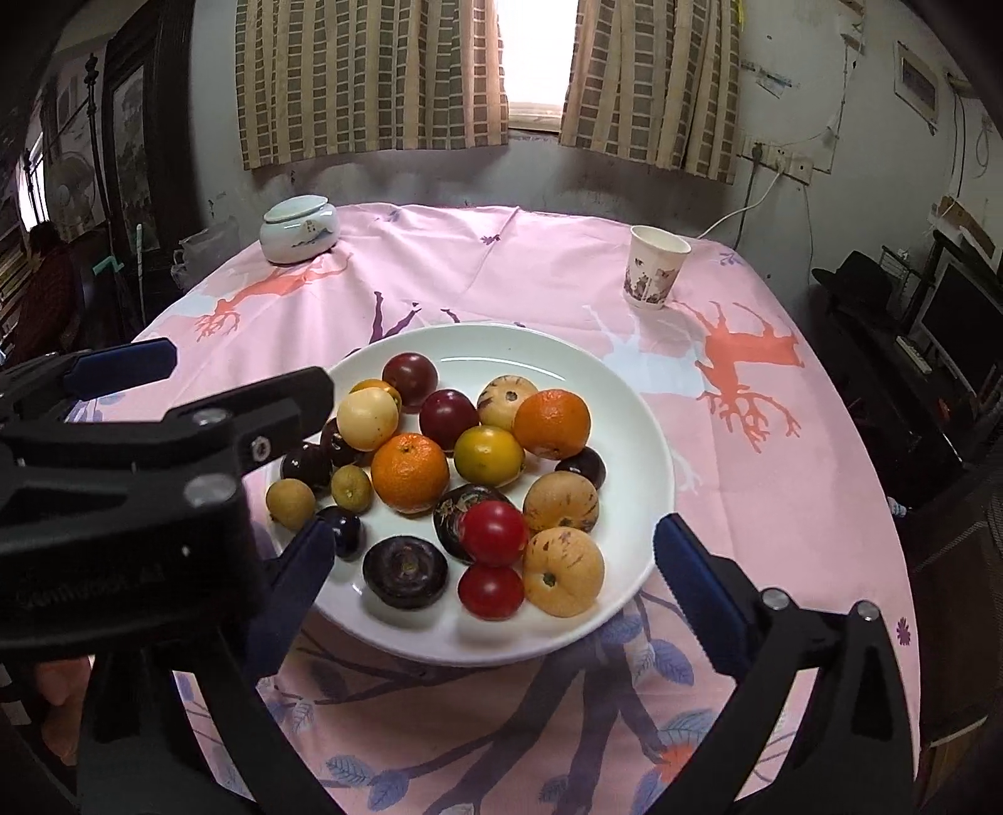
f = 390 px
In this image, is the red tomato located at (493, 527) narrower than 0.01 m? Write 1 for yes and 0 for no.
0
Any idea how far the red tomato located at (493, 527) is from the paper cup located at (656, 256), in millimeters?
roughly 333 mm
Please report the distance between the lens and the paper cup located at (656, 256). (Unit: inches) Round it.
The depth is 14 in.
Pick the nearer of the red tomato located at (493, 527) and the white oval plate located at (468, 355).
It looks like the red tomato is nearer.
